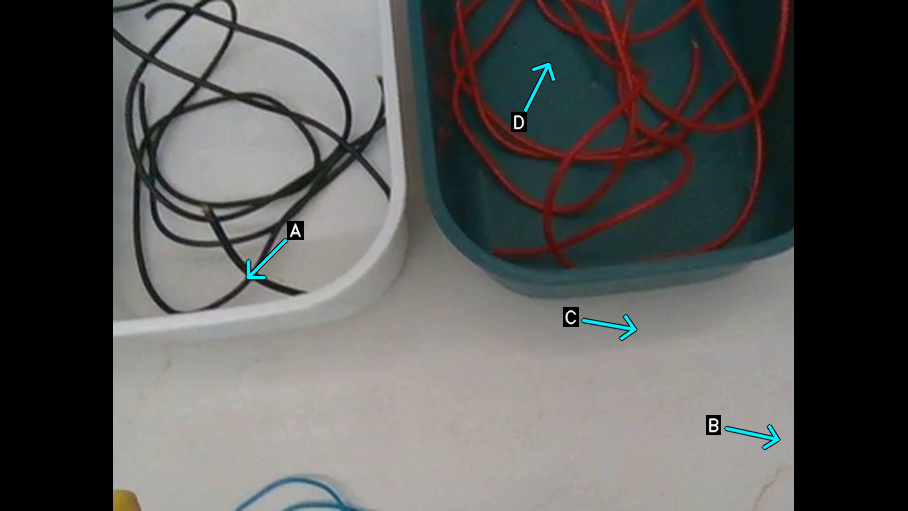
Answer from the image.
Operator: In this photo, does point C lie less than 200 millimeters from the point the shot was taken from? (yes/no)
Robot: no
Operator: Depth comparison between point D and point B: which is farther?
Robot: point D
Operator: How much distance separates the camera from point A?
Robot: about 326 millimeters
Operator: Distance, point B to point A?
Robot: about 247 millimeters
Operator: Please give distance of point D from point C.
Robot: about 142 millimeters
